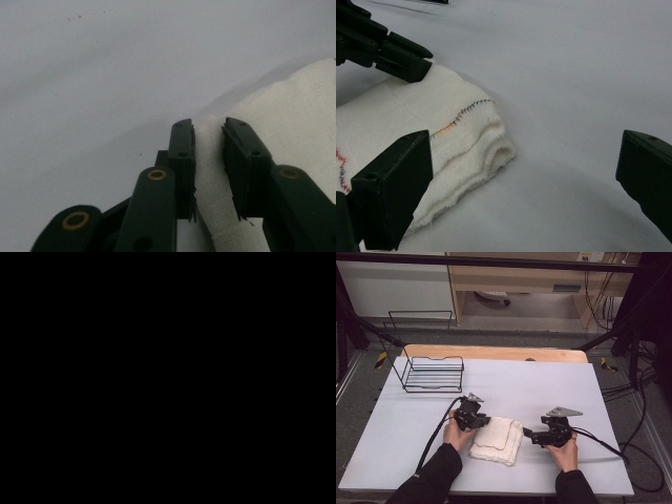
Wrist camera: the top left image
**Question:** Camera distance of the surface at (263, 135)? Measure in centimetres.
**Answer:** about 9.9cm

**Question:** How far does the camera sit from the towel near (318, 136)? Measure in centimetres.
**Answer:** about 9.9cm

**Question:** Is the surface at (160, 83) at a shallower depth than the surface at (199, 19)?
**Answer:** yes

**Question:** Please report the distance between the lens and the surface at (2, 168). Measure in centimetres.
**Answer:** about 10.5cm

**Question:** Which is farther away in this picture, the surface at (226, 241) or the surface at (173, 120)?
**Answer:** the surface at (173, 120)

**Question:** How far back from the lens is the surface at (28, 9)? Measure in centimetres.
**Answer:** about 13.8cm

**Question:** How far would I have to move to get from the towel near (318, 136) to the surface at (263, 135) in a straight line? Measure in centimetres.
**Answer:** about 2.6cm

